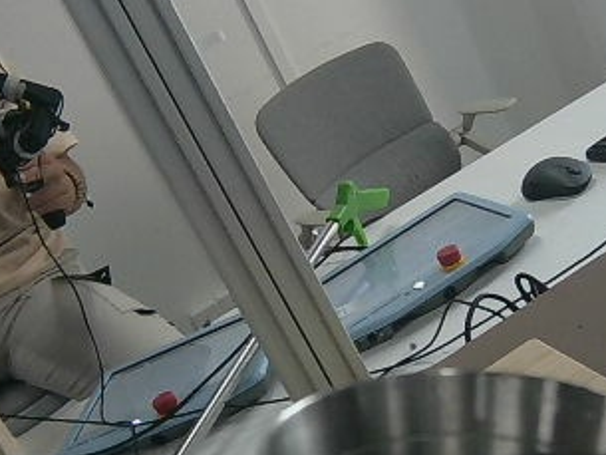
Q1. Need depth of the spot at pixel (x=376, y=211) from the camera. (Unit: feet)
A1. 4.5

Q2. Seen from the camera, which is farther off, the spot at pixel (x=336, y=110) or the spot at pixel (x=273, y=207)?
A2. spot at pixel (x=336, y=110)

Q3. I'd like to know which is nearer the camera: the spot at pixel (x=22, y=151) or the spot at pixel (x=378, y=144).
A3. spot at pixel (x=22, y=151)

